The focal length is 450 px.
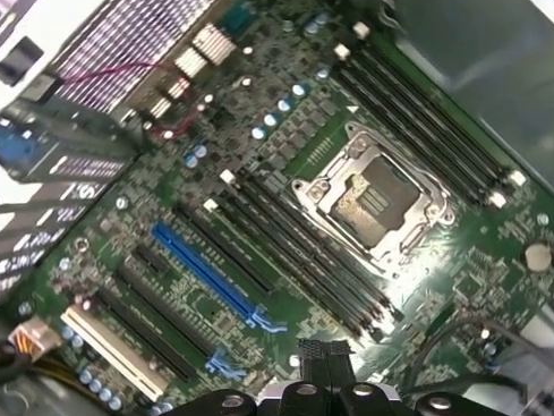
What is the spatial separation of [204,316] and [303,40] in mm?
208

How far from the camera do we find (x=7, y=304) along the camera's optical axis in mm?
324

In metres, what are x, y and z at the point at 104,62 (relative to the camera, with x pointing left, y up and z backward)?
(0.088, 0.074, -0.230)

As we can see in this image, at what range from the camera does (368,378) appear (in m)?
0.319

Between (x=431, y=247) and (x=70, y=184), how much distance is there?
0.237m

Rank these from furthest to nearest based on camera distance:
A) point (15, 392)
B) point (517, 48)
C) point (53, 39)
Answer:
point (15, 392), point (517, 48), point (53, 39)

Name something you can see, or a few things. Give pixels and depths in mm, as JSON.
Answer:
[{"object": "silver processor socket", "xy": [369, 197], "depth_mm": 312}]

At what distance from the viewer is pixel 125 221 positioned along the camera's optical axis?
0.320 metres

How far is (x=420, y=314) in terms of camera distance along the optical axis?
31.7 centimetres

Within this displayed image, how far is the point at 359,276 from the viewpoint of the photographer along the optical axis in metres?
0.313

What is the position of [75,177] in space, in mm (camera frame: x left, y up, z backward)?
(113, 17, -256)

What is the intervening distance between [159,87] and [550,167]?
10.41 inches

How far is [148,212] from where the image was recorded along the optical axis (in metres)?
0.320

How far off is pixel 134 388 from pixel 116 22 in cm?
24.4

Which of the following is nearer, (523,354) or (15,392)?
(15,392)

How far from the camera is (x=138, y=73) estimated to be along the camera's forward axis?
0.883ft

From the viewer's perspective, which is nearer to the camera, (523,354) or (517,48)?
(517,48)

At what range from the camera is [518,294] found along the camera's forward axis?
0.315 m
